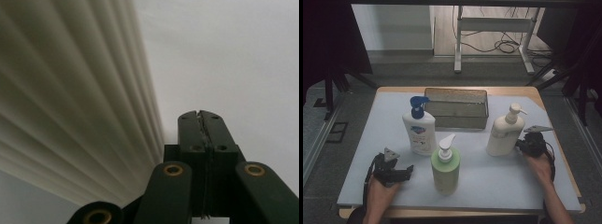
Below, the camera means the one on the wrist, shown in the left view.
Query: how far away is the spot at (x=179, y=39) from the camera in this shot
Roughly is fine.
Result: 158 mm
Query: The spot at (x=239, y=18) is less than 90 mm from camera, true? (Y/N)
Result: N
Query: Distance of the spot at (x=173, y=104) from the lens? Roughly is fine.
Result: 134 mm
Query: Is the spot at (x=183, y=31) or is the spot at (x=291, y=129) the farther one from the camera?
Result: the spot at (x=183, y=31)
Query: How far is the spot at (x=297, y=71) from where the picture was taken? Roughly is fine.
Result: 133 mm
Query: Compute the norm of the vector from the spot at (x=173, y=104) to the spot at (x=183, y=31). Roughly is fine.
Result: 57 mm
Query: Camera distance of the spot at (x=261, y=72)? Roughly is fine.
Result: 136 mm
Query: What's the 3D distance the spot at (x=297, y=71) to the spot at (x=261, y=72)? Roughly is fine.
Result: 21 mm
